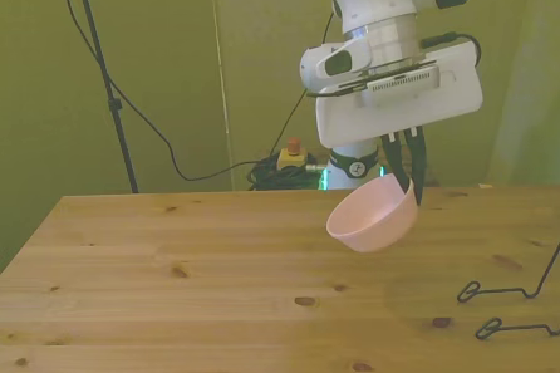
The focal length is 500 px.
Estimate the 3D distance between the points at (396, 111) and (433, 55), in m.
0.074
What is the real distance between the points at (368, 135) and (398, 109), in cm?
4.5
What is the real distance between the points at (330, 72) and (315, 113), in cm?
5.1
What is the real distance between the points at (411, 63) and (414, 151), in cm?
10.4
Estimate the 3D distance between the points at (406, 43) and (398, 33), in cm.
1.4
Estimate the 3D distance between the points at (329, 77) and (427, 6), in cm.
16.9
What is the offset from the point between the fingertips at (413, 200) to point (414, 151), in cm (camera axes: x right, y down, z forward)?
-0.6, -5.9, -2.8
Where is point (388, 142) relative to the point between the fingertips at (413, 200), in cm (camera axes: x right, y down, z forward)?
-3.9, -6.9, -2.9
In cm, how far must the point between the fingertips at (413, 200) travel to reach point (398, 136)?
8.7
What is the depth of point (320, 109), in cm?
59.3
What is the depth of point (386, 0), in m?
0.539
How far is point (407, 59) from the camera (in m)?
0.556
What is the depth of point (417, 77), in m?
0.583
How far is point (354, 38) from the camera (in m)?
0.562
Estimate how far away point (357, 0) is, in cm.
54.6
